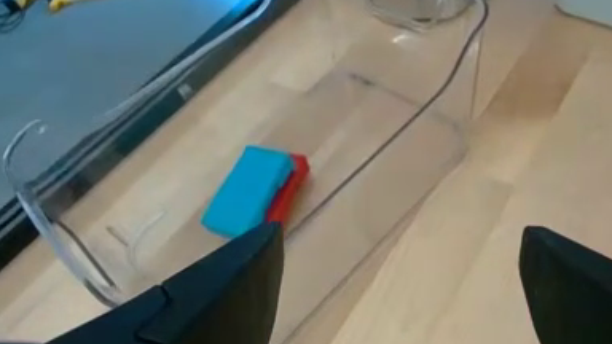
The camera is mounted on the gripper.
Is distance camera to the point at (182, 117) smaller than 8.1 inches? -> no
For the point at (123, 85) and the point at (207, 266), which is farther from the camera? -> the point at (123, 85)
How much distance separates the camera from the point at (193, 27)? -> 87.2 inches
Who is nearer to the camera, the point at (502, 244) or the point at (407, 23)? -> the point at (502, 244)
